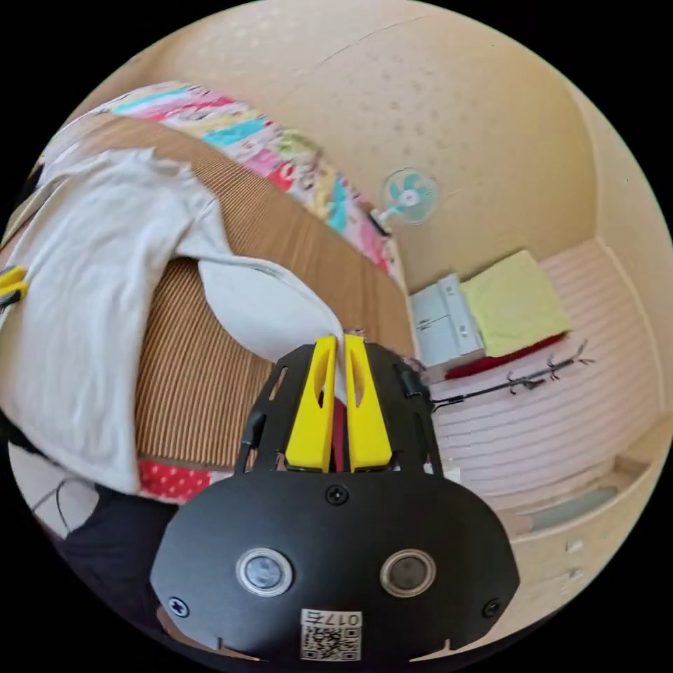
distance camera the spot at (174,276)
342 mm
